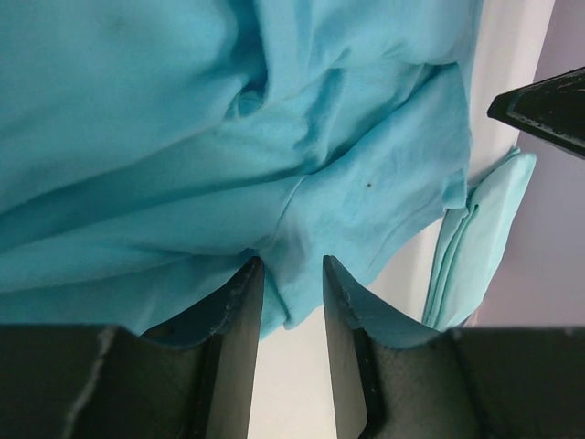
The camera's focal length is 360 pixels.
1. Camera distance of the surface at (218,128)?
11.7 centimetres
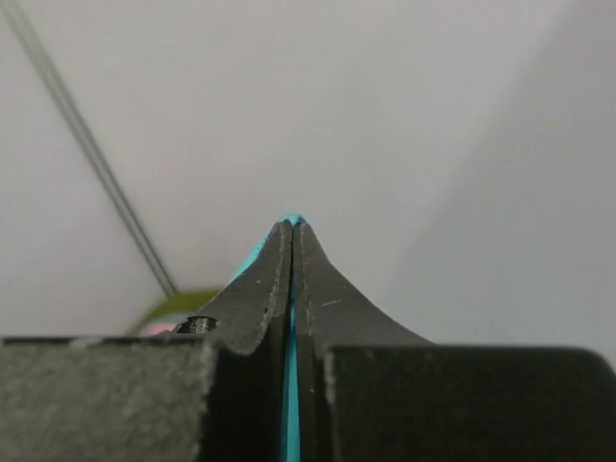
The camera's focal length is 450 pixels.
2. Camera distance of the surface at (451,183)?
65.1 centimetres
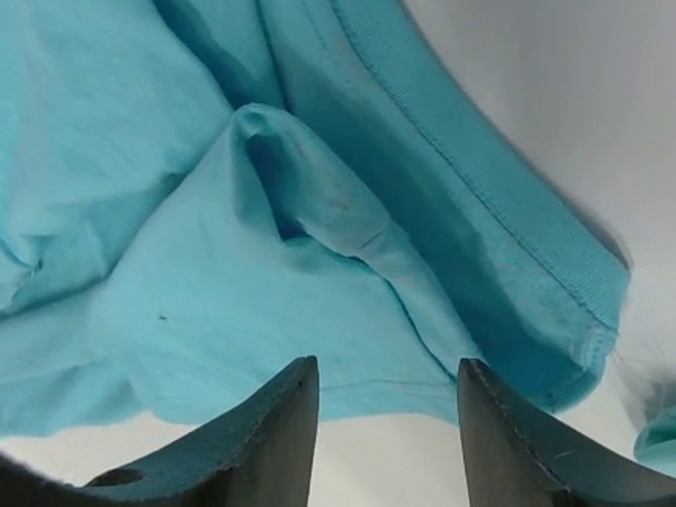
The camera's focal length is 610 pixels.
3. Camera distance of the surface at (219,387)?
27.8 centimetres
